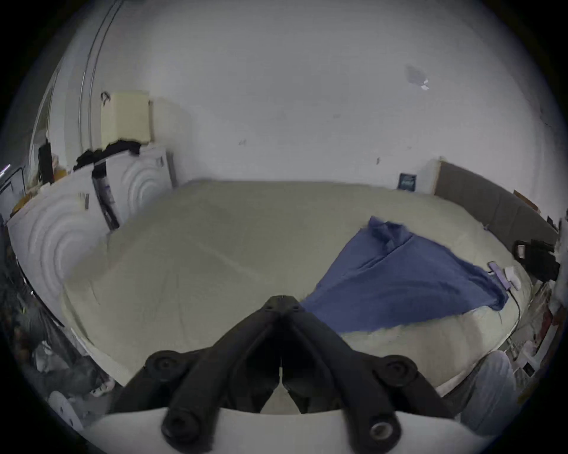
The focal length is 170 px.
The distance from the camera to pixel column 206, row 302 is 0.294 m.
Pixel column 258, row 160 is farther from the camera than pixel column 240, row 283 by 0.770 m.
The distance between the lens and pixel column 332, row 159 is 1.077 m.
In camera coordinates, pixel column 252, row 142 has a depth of 1.049 m.
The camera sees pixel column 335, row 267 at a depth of 0.382 m.
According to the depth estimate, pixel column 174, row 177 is 1.193 m from the camera.
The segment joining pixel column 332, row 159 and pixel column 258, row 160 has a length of 0.517 m.
